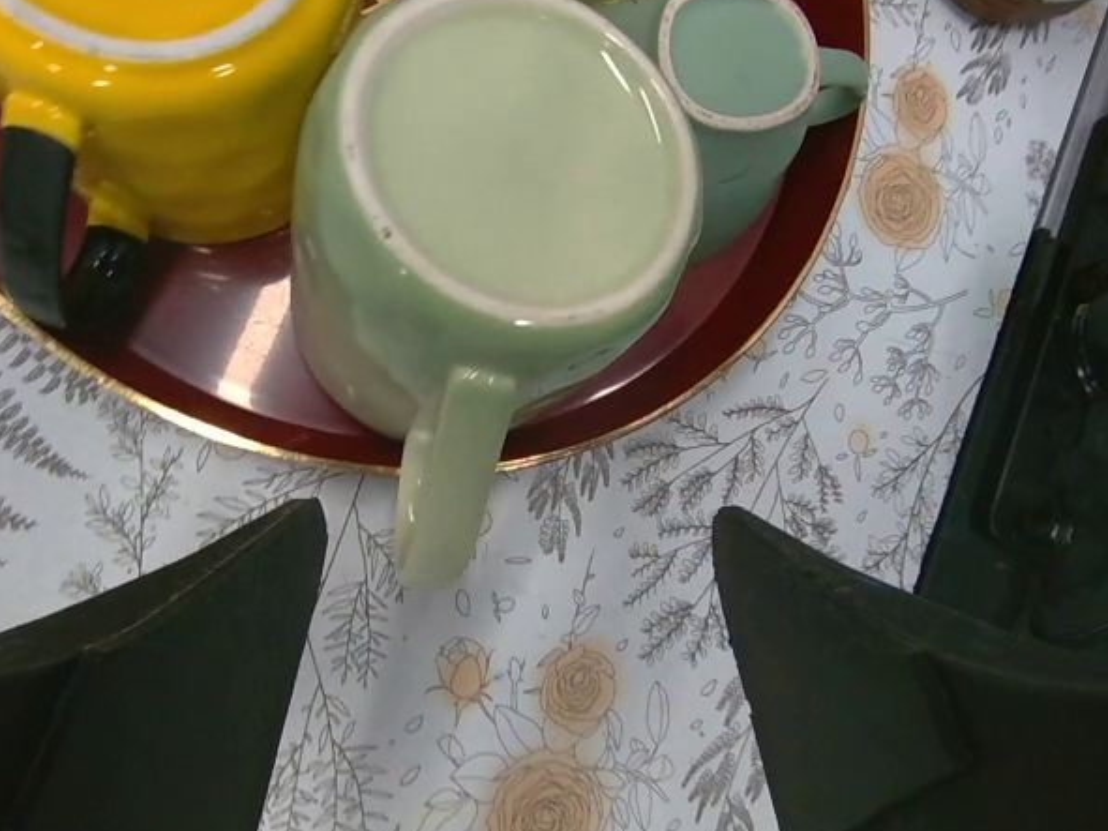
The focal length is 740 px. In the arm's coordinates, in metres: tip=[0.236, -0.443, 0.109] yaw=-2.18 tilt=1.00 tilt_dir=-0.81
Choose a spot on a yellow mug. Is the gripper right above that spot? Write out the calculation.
Yellow mug: at (152, 90)
Where the gripper would land: (502, 518)
Gap right in the image: about -0.071 m
Gap up in the image: about 0.077 m
Image right, in the arm's axes = (cos(yaw), sin(yaw)) = (cos(-2.18), sin(-2.18)) = (-0.572, -0.820)
Image up, in the arm's axes = (-sin(yaw), cos(yaw)) = (0.820, -0.572)
Move = gap right * image right + gap up * image up = -0.071 * (-0.572, -0.820) + 0.077 * (0.820, -0.572) = (0.104, 0.014) m
Target = tip + move = (0.236, -0.443) + (0.104, 0.014) = (0.340, -0.429) m
Length of the move = sqrt(0.104^2 + 0.014^2) = 0.105 m
Lined up (within 0.02 m)? 0.105 >= 0.02, so no
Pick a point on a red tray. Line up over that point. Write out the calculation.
Red tray: at (210, 359)
Where the gripper would land: (502, 518)
Gap right in the image: about -0.068 m
Gap up in the image: about 0.043 m
Image right, in the arm's axes = (cos(yaw), sin(yaw)) = (cos(-2.18), sin(-2.18)) = (-0.572, -0.820)
Image up, in the arm's axes = (-sin(yaw), cos(yaw)) = (0.820, -0.572)
Move = gap right * image right + gap up * image up = -0.068 * (-0.572, -0.820) + 0.043 * (0.820, -0.572) = (0.074, 0.031) m
Target = tip + move = (0.236, -0.443) + (0.074, 0.031) = (0.310, -0.412) m
Length of the move = sqrt(0.074^2 + 0.031^2) = 0.080 m
Lined up before moving (within 0.02 m)? 0.080 >= 0.02, so no
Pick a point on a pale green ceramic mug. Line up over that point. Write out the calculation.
Pale green ceramic mug: at (497, 209)
Where the gripper would land: (502, 518)
Gap right in the image: about -0.009 m
Gap up in the image: about 0.057 m
Image right, in the arm's axes = (cos(yaw), sin(yaw)) = (cos(-2.18), sin(-2.18)) = (-0.572, -0.820)
Image up, in the arm's axes = (-sin(yaw), cos(yaw)) = (0.820, -0.572)
Move = gap right * image right + gap up * image up = -0.009 * (-0.572, -0.820) + 0.057 * (0.820, -0.572) = (0.052, -0.025) m
Target = tip + move = (0.236, -0.443) + (0.052, -0.025) = (0.288, -0.468) m
Length of the move = sqrt(0.052^2 + (-0.025)^2) = 0.058 m
Lined up before moving (within 0.02 m)? 0.058 >= 0.02, so no
